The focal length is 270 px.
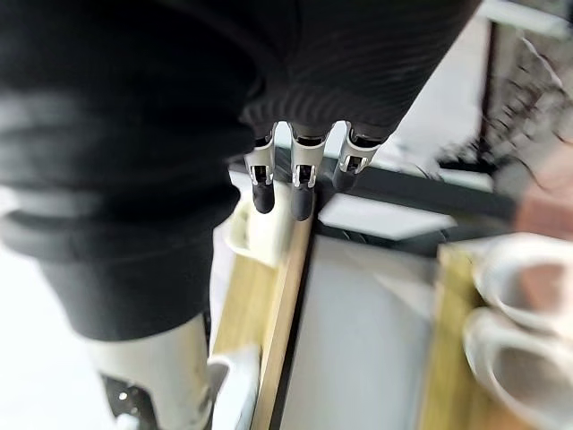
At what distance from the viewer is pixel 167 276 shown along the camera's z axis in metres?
0.054

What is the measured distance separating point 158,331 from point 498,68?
157.8cm

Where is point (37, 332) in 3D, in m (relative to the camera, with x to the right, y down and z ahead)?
(-0.441, 0.198, 0.492)

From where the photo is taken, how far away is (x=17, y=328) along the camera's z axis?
1.607 feet

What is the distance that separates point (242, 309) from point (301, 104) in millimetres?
423

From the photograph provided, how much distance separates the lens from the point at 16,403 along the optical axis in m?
0.477

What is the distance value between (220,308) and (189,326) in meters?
0.467

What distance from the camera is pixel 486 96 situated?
112.0 centimetres

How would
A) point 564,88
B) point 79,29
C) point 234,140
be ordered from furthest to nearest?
point 564,88
point 234,140
point 79,29

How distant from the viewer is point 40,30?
30 millimetres

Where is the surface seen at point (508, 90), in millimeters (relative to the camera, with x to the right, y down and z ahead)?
(949, -549, 1092)

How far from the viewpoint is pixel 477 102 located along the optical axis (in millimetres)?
1128

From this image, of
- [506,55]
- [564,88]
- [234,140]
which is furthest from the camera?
[506,55]

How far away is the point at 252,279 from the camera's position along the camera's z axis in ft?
1.500

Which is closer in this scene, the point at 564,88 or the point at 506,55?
the point at 564,88

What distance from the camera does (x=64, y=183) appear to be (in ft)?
0.132

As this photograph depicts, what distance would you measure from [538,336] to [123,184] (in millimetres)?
434

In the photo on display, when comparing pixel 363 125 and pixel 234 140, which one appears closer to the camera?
pixel 234 140

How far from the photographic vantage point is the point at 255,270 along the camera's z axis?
1.503 ft

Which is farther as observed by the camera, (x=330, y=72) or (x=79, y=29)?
(x=330, y=72)

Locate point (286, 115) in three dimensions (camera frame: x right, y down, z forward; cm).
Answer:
(0.2, -3.0, 7.4)

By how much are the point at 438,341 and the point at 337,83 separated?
1.652ft

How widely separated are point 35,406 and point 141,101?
697mm
